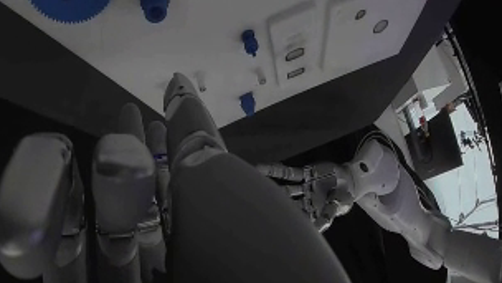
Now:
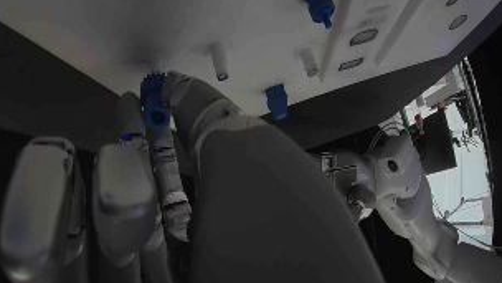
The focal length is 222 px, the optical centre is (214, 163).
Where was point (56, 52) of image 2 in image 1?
[112, 77]
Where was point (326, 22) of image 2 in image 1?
[253, 53]
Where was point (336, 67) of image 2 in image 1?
[284, 76]
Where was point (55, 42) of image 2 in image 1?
[112, 72]
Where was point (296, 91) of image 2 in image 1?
[262, 98]
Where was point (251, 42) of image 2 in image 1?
[219, 68]
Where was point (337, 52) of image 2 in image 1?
[279, 66]
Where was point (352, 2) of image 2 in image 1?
[272, 37]
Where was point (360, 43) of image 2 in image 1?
[295, 58]
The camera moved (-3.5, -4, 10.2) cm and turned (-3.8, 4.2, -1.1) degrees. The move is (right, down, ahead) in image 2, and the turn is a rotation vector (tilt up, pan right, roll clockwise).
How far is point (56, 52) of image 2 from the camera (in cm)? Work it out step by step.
In image 1: (112, 77)
Lens distortion: too large to triangulate
Estimated depth ≈ 9.6 cm
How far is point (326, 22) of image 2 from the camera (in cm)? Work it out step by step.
In image 1: (253, 53)
Lens distortion: too large to triangulate
Estimated depth ≈ 10.1 cm
